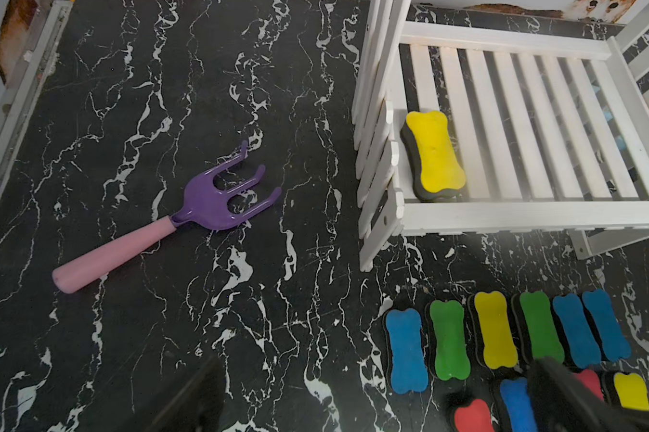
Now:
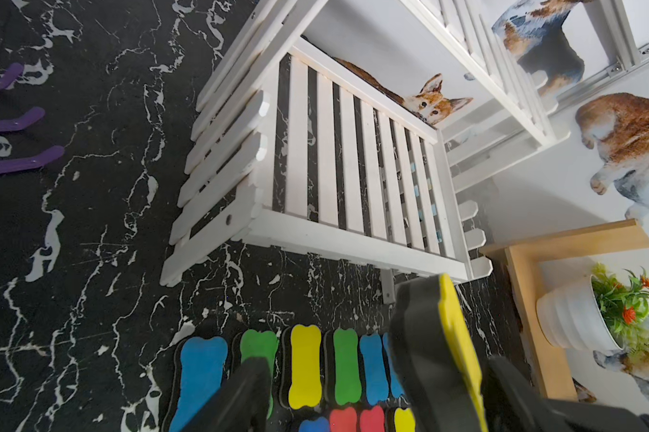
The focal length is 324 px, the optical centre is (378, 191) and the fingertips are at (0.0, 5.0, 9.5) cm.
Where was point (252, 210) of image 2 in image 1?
[397, 212]
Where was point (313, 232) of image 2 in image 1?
[464, 212]
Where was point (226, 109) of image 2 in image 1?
[368, 119]
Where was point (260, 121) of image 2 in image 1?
[390, 129]
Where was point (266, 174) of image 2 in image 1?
[405, 173]
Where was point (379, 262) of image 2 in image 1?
[549, 226]
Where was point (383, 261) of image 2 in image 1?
[554, 224]
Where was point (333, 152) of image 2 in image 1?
[471, 121]
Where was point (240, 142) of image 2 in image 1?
[382, 148]
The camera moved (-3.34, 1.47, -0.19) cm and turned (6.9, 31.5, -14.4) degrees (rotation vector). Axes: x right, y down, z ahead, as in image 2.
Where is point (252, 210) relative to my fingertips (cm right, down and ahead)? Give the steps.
In image 1: (397, 212)
Lens distortion: small
Without the rotation = (397, 212) rotated by (-6.9, -31.5, 14.4) degrees = (192, 238)
Parallax in x = 192 - 252 = -60 px
Pixels from centre = 192 - 378 = -186 px
Depth = (focal length * move right - pixels from centre * move ahead) / parallax = (324 * (-3.34) - (-186) * (-0.19)) / (-60) = (-1082.16 - 35.34) / (-60) = -1117.5 / (-60) = 18.6 cm
Right of the camera = (x - centre x) * depth / focal length = (252 - 378) * 18.6 / 324 = -7.2 cm
Down from the camera = (y - centre y) * depth / focal length = (210 - 191) * 18.6 / 324 = 1.1 cm
Offset = (right, down, depth) - fingertips = (-7.2, 1.1, 18.6) - (0.0, 5.0, 9.5) = (-7.2, -3.9, 9.1) cm
Would closing now pinch that exact spot? no
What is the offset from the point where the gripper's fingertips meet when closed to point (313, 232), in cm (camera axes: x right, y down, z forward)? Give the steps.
In image 1: (464, 212)
Lens distortion: small
Without the rotation = (464, 212) rotated by (-6.9, -31.5, 14.4) degrees = (269, 251)
Parallax in x = 269 - 313 = -44 px
Pixels from centre = 269 - 378 = -109 px
Depth = (focal length * move right - pixels from centre * move ahead) / parallax = (324 * (-3.34) - (-109) * (-0.19)) / (-44) = (-1082.16 - 20.71) / (-44) = -1102.87 / (-44) = 25.1 cm
Right of the camera ≈ -5.0 cm
Down from the camera ≈ 3.0 cm
Offset = (right, down, depth) - fingertips = (-5.0, 3.0, 25.1) - (0.0, 5.0, 9.5) = (-5.0, -2.0, 15.6) cm
Would closing now pinch that exact spot? no
